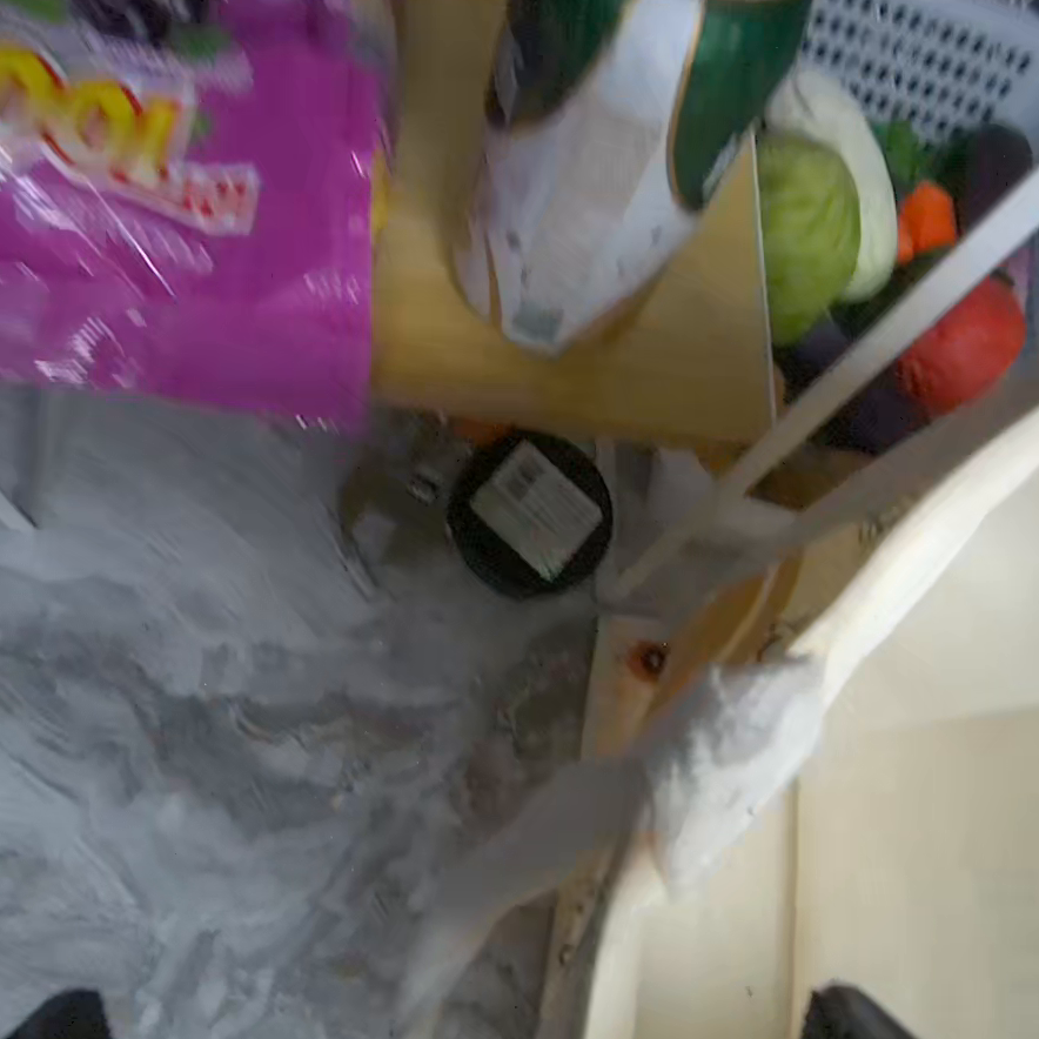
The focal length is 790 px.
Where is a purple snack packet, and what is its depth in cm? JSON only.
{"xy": [94, 112], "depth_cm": 18.5}
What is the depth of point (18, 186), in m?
0.181
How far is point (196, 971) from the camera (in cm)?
32.8
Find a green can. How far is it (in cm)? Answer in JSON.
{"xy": [650, 42], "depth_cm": 15.6}
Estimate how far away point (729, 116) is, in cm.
17.2
